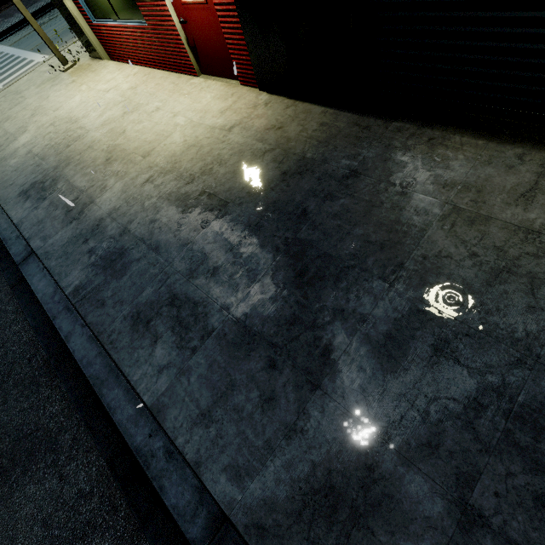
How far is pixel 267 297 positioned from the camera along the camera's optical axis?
310 cm

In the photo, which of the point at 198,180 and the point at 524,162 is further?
the point at 198,180

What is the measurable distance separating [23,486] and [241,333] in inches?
117

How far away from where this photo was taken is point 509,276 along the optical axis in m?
2.56

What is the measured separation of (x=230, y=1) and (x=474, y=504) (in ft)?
23.0

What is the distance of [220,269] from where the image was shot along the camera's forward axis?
3465 millimetres

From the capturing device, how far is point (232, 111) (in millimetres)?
5285

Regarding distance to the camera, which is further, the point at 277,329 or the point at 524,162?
the point at 524,162

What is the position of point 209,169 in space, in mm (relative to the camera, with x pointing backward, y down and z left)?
(-4555, -1729, 1046)

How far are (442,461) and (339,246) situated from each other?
2126mm

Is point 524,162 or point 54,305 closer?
point 524,162

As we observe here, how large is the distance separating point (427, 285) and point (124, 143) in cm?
624

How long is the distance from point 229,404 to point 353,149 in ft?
12.0

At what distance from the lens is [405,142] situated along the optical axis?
147 inches

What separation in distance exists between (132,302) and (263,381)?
2080 mm

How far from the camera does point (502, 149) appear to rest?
3275mm

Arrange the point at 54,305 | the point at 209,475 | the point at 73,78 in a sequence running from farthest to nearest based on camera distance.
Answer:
the point at 73,78, the point at 54,305, the point at 209,475

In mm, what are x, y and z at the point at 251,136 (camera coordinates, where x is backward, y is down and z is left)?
(-4707, -2346, 360)

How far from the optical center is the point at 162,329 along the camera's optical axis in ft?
10.6

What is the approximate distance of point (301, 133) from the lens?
4402 mm

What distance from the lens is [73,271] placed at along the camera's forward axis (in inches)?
164

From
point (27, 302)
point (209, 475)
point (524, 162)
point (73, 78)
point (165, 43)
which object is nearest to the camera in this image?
point (209, 475)

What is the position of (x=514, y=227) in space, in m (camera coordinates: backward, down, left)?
(-2.78, -0.46, -2.47)
